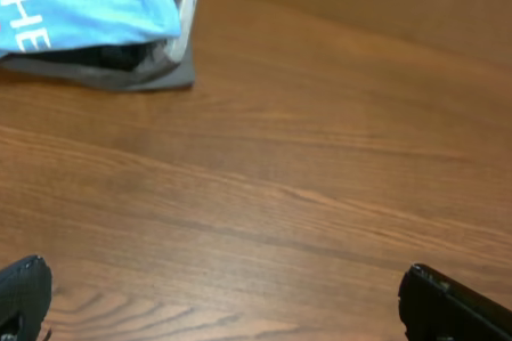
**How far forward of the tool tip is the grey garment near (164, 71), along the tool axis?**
40.5 centimeters

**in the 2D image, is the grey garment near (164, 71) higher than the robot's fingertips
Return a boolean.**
true

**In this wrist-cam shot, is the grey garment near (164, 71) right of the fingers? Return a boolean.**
false

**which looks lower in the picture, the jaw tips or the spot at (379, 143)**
the jaw tips

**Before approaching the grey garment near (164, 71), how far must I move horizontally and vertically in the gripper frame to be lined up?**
left: 8.4 centimeters / down: 5.2 centimeters

